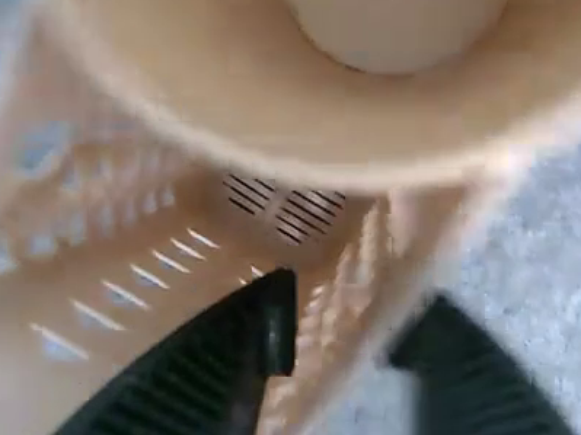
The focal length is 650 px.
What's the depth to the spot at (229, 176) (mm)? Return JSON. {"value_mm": 258}
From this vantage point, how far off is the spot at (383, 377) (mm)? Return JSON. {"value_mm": 267}
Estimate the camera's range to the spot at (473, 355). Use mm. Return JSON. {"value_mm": 102}
